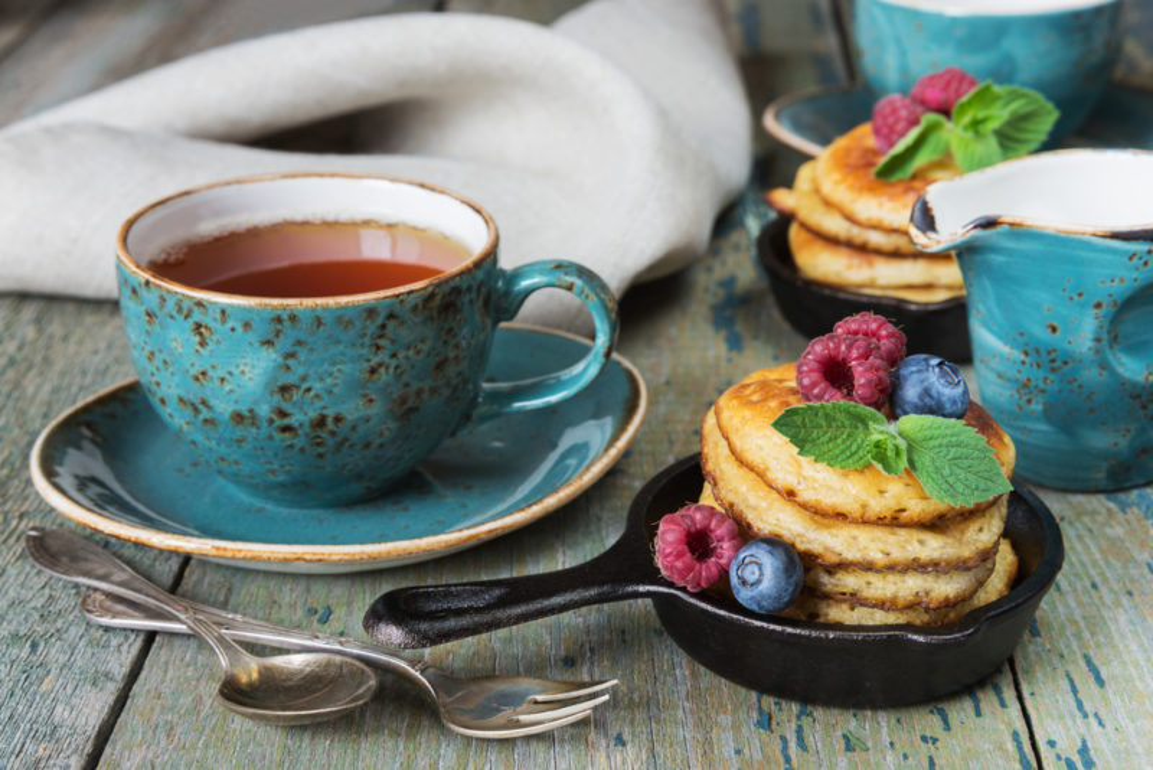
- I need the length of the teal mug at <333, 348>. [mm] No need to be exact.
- 118 mm
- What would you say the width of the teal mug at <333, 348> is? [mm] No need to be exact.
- 80 mm
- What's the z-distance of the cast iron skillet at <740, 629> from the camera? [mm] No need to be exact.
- 407 mm
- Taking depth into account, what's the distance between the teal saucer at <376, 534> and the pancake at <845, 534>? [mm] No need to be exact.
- 122 mm
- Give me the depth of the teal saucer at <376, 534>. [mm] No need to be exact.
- 469 mm
